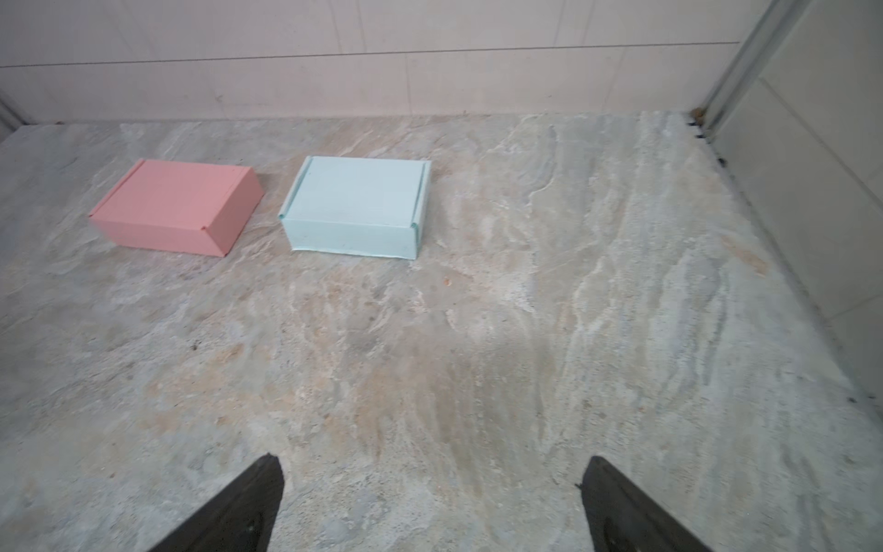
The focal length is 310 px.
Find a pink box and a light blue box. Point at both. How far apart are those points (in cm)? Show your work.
Pink box: at (176, 205), depth ≈ 36.1 cm
Light blue box: at (354, 205), depth ≈ 34.2 cm
Difference in the image plane ≈ 21.1 cm
Depth difference = 36.1 - 34.2 = 1.9 cm
Straight-line distance = √(difference in the image plane² + depth difference²) = √(21.1² + 1.9²) = 21.2 cm
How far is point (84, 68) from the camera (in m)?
0.511
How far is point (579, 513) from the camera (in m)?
0.225
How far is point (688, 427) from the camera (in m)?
0.250
